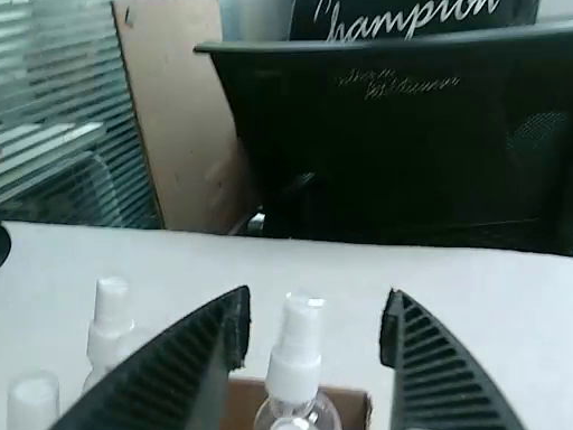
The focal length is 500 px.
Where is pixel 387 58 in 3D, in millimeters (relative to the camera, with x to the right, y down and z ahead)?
(109, -168, 546)

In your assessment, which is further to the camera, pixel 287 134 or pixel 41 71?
pixel 41 71

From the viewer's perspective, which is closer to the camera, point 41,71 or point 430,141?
point 430,141

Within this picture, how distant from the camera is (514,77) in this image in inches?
20.48

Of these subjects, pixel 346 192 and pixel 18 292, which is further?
pixel 346 192

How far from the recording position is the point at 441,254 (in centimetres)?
46.6

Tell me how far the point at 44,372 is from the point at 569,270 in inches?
16.93

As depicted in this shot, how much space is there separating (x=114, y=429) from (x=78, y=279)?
17.10 inches

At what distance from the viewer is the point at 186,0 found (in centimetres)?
115.1

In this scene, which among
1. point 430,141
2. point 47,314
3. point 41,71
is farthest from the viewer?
point 41,71

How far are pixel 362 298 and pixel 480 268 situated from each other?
0.111 meters

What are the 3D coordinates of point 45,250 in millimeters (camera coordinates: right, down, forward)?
(-256, 37, 535)

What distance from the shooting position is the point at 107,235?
0.551 meters

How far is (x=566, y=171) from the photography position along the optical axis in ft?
1.920

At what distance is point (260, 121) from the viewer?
0.656m

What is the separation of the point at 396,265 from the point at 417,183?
0.218 meters

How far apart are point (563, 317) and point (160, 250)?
1.197 feet

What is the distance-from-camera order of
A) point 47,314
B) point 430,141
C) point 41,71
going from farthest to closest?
point 41,71, point 430,141, point 47,314

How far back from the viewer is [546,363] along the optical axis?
1.131 ft

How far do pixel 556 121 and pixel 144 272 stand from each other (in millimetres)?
458

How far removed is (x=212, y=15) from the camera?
1.263 meters

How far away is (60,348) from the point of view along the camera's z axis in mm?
399

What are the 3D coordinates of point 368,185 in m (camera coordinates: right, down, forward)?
(0.109, -0.039, 0.667)
